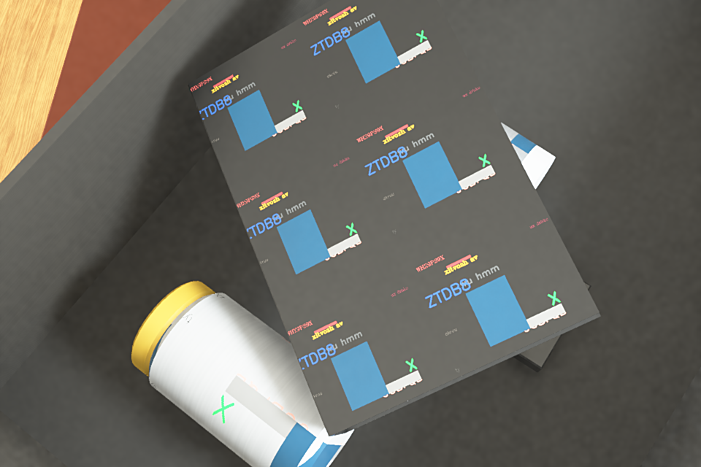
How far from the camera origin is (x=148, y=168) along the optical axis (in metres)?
0.570

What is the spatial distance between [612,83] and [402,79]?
10.13 inches

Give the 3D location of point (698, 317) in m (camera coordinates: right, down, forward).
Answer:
(0.249, 0.060, 0.591)

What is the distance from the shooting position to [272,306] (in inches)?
23.46

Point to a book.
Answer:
(385, 206)

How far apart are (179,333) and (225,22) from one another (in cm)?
20.4

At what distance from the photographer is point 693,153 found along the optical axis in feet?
2.071

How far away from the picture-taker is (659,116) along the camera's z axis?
641mm

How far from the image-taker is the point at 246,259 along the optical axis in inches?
23.91

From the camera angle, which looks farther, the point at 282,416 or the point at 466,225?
the point at 282,416

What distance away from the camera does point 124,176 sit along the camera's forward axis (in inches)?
21.57

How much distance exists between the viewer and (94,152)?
0.497 m

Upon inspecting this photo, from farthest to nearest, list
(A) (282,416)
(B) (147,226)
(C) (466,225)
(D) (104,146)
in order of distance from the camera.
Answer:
(B) (147,226)
(D) (104,146)
(A) (282,416)
(C) (466,225)

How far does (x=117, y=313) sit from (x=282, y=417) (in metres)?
0.185

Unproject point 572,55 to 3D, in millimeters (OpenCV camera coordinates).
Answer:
(177, -142, 659)

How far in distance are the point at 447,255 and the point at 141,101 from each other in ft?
0.703

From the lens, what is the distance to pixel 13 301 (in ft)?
1.710

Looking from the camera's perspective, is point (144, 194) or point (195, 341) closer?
point (195, 341)
